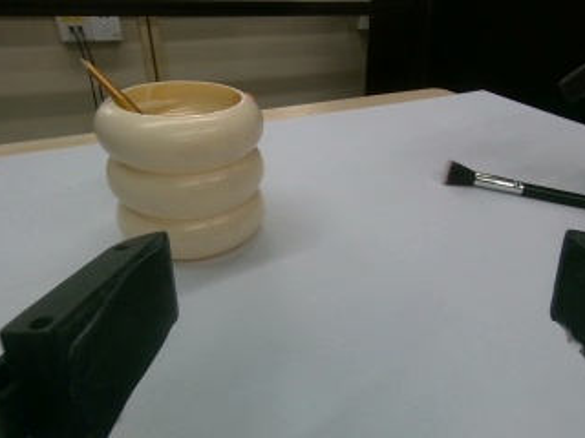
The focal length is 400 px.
- If I'm looking through this camera, how far away is the spot at (37, 61) in metres?
- I'd estimate 1.257 metres.
- For the log: distance between the spot at (37, 61) and the spot at (375, 79) in metres?
- That's roughly 1.122 metres.
- What's the range from the camera to the spot at (375, 79) in metres?
- Looks like 1.509 metres.
- Is the camera more than 0.32 metres away from the spot at (35, 296)?
- no
- I'm trying to tell which is farther from the camera, the spot at (569, 298) or the spot at (33, 176).
- The spot at (33, 176).
